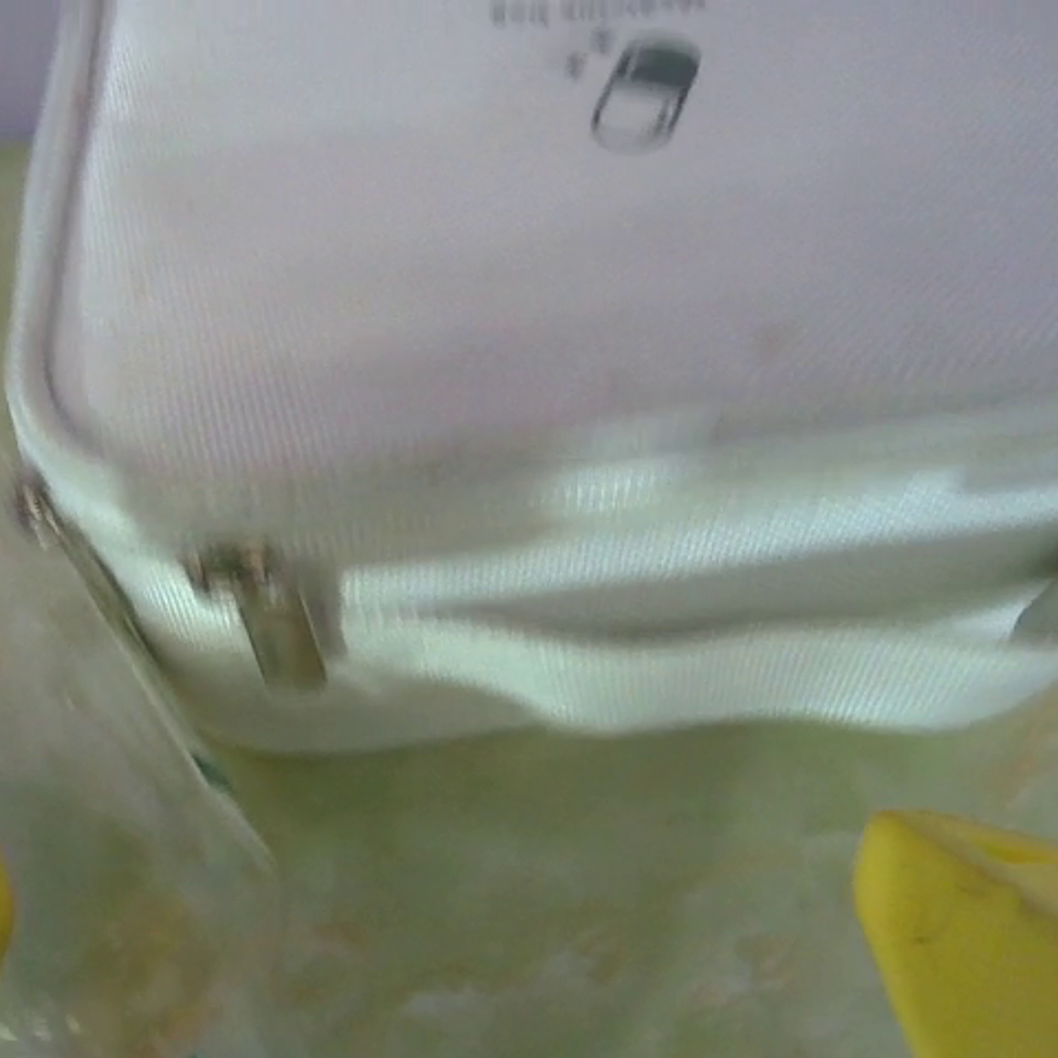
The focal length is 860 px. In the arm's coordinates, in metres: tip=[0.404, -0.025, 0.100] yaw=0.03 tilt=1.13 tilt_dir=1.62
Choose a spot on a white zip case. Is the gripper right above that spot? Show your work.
White zip case: at (583, 333)
Where the gripper would land: (459, 1016)
Error right in the image: about 0.026 m
Error up in the image: about 0.074 m
Image right, in the arm's axes = (cos(yaw), sin(yaw)) = (cos(0.03), sin(0.03)) = (1.000, 0.030)
Image up, in the arm's axes = (-sin(yaw), cos(yaw)) = (-0.030, 1.000)
Move = error right * image right + error up * image up = 0.026 * (1.000, 0.030) + 0.074 * (-0.030, 1.000) = (0.024, 0.075) m
New position = tip + move = (0.404, -0.025) + (0.024, 0.075) = (0.428, 0.050) m
Distance to move = sqrt(0.024^2 + 0.075^2) = 0.079 m
Lined up (within 0.02 m)? 0.079 >= 0.02, so no
